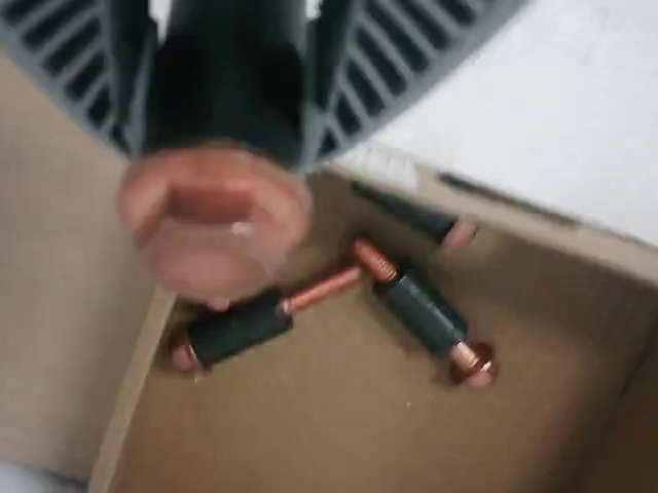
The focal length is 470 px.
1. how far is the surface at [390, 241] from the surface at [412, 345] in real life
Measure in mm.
around 58 millimetres
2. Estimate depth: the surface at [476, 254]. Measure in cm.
around 25.0 centimetres
